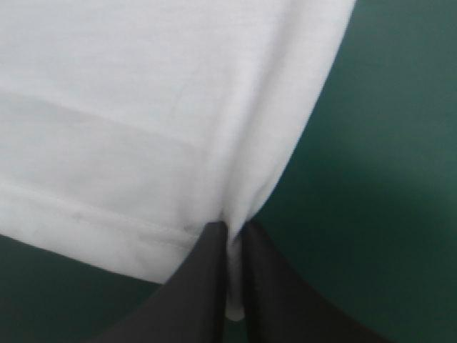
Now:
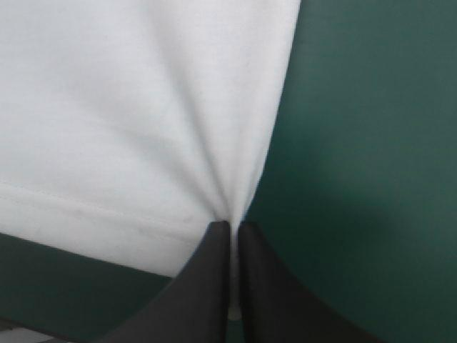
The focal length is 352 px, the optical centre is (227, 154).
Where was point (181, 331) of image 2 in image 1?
on the gripper
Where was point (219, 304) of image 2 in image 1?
on the gripper
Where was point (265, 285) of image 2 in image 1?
on the gripper
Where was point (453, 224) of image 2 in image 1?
out of view
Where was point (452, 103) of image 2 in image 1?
out of view
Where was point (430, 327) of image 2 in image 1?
out of view
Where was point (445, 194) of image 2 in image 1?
out of view
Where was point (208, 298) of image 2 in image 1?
on the gripper
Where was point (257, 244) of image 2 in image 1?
on the gripper
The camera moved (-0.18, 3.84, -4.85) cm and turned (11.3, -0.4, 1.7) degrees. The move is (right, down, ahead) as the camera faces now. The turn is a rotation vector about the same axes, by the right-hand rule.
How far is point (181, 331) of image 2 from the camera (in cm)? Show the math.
Match in image 1: it moves with the camera, so can't triangulate
Depth by eye ~ 6.2 cm
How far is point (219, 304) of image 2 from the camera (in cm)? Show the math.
Match in image 1: it moves with the camera, so can't triangulate
Depth by eye ~ 7.3 cm
